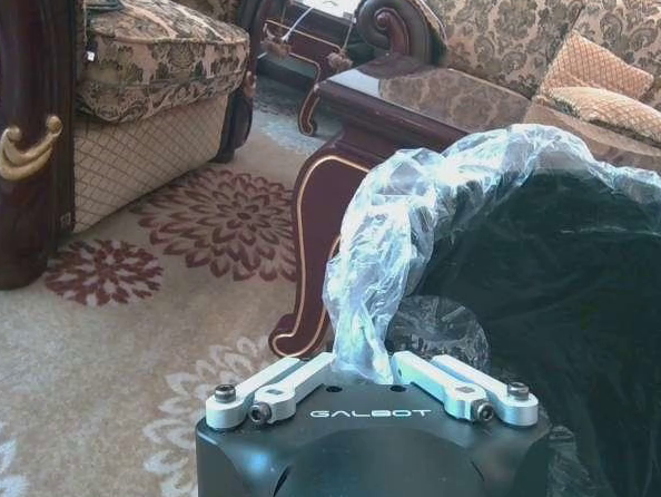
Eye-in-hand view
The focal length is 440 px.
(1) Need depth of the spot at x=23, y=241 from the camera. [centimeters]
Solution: Approx. 73.8 cm
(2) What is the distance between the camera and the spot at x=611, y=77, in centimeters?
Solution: Approx. 195.7 cm
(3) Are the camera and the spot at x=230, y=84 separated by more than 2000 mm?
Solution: No
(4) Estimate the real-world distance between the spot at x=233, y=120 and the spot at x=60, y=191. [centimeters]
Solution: Approx. 70.5 cm
